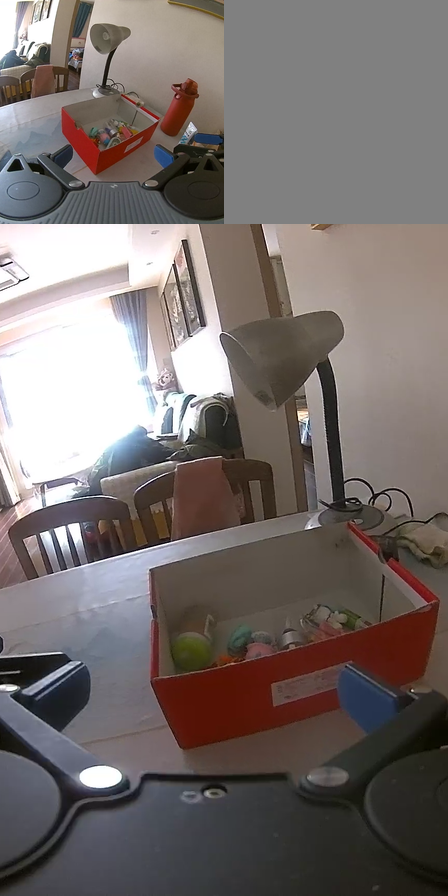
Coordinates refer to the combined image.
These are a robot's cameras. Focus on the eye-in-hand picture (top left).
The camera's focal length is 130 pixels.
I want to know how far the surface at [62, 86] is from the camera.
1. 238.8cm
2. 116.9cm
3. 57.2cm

2. 116.9cm

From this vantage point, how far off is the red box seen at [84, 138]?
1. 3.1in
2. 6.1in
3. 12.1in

3. 12.1in

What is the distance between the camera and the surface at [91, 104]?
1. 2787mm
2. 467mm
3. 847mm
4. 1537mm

2. 467mm

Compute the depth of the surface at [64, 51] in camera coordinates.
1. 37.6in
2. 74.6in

2. 74.6in

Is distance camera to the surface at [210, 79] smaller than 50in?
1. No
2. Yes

2. Yes

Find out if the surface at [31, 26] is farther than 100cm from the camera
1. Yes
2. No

1. Yes

